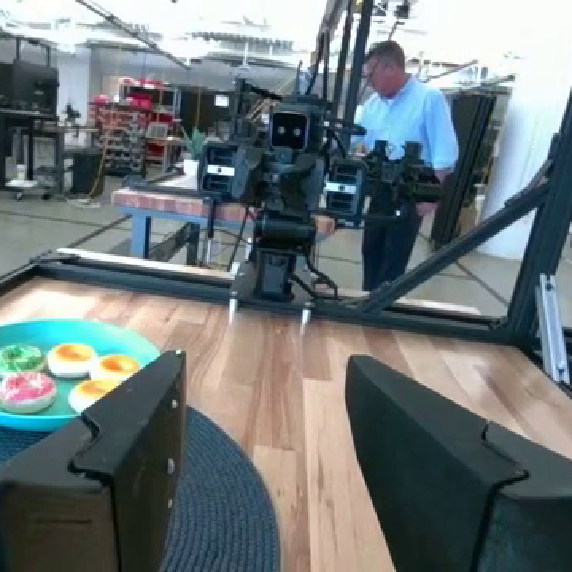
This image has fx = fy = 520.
how should the end effector move to reach the cream-frosted donut at pixel (27, 390), relative to itself
(Unit: m) No need to be exact. 0.19 m to the left, 0.18 m down and 0.29 m forward.
Is the green donut at pixel (16, 358) beyond where the jaws end up after a 0.9 m advance along their pointing direction? No.
Is it a move to the right to line the TCP up with the green donut at pixel (16, 358)? No.
